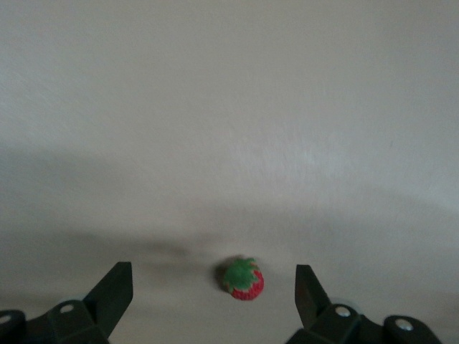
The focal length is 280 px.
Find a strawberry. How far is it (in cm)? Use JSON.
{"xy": [242, 279], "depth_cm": 21.4}
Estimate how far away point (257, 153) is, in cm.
23.4
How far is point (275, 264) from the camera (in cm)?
24.3
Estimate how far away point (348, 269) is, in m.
0.261
